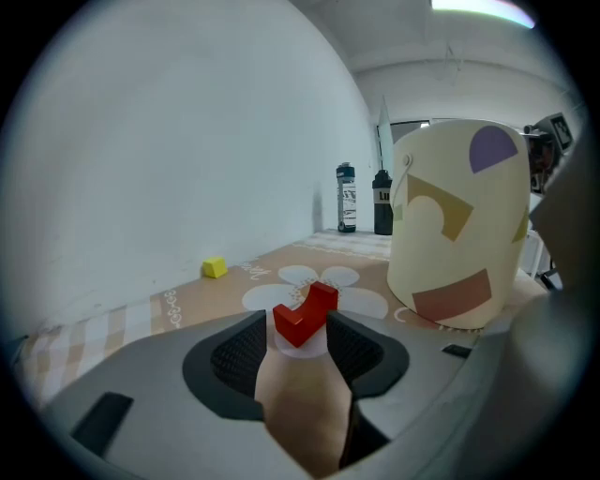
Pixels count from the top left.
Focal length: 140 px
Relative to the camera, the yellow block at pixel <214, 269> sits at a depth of 23cm.
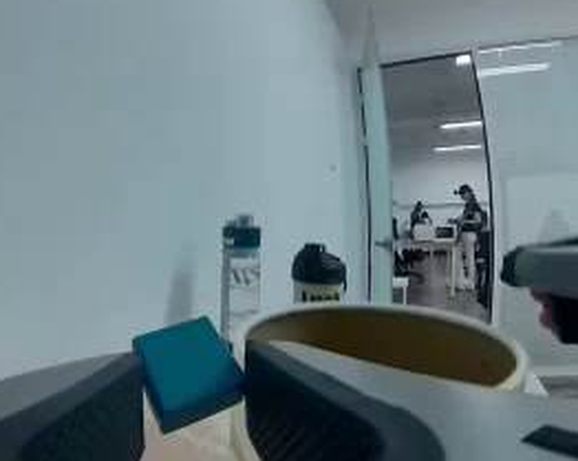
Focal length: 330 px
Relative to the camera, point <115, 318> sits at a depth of 46cm.
